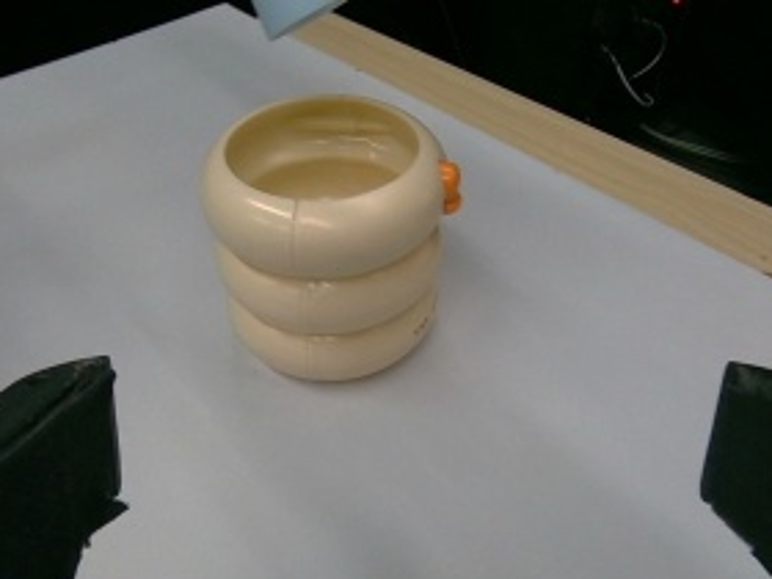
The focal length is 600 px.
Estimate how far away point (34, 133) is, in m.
0.449
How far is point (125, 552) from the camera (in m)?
0.233
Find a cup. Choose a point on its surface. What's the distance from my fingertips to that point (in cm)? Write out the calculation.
Where the fingertips would meet: pixel (396, 365), depth ≈ 11.2 cm
Cup: pixel (326, 255), depth ≈ 22.1 cm
Ahead = object depth - fingertip depth = 22.1 - 11.2 = 10.9 cm
Right of the fingertips ≈ -1.7 cm
Down from the fingertips ≈ -3.4 cm
Total distance = √(ahead² + right² + down²) = √(10.9² + (-1.7)² + (-3.4)²) = 11.5 cm
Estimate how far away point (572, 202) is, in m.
0.367
